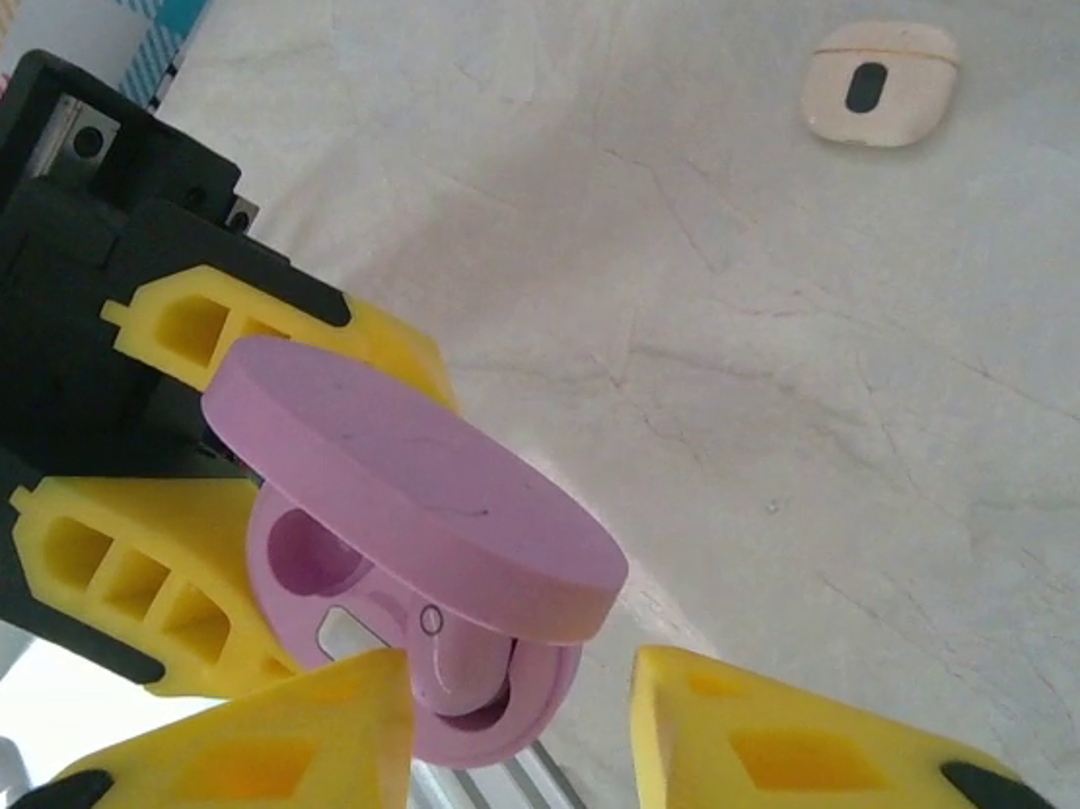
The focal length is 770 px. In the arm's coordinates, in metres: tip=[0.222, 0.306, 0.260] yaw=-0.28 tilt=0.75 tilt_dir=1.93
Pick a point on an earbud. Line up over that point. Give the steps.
Earbud: pixel (458, 650)
Going straight down, the gripper lands at: (573, 662)
Error right in the picture: about -0.014 m
Error up in the picture: about 0.002 m
Picture right, in the arm's axes = (cos(yaw), sin(yaw)) = (cos(-0.28), sin(-0.28)) = (0.961, -0.276)
Picture up, in the arm's axes = (-sin(yaw), cos(yaw)) = (0.276, 0.961)
Move = error right * picture right + error up * picture up = -0.014 * (0.961, -0.276) + 0.002 * (0.276, 0.961) = (-0.013, 0.006) m
Goal = tip + move = (0.222, 0.306) + (-0.013, 0.006) = (0.209, 0.312) m
Distance to move = sqrt((-0.013)^2 + 0.006^2) = 0.014 m
Lined up before moving (within 0.02 m)? 0.014 < 0.02, so yes
